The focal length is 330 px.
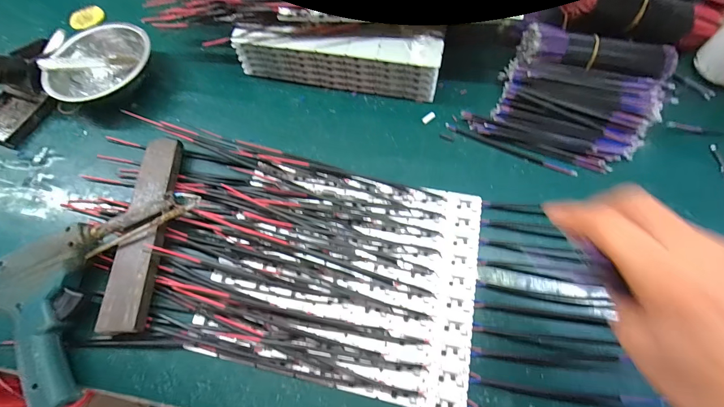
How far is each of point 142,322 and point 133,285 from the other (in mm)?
34

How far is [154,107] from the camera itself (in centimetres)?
41.8

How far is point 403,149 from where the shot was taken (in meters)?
0.379

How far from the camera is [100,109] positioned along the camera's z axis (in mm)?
416

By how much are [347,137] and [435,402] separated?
27.6cm

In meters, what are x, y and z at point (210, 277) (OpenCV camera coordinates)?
(-0.145, 0.071, 0.320)

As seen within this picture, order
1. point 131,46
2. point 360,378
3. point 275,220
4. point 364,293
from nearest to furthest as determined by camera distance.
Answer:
point 360,378 → point 364,293 → point 275,220 → point 131,46

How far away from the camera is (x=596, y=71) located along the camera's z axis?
14.47 inches

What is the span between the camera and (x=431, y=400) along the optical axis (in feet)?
0.877

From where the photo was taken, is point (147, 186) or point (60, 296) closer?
point (60, 296)

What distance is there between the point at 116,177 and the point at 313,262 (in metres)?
0.251

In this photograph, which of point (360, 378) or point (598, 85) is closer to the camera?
point (360, 378)

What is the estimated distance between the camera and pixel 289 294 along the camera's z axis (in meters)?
0.310

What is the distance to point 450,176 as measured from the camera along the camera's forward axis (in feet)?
1.175

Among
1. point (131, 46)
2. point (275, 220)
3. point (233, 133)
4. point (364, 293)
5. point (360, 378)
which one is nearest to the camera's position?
point (360, 378)

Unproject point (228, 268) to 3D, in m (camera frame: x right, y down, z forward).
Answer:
(-0.127, 0.062, 0.318)

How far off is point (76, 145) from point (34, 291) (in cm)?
19.0

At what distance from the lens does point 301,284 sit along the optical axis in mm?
312

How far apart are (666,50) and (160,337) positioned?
0.580 metres

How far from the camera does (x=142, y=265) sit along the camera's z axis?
0.307 m

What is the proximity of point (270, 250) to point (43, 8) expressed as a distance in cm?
57.5

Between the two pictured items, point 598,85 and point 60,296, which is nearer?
point 60,296

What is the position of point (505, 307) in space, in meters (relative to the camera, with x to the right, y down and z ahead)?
(0.128, 0.093, 0.299)
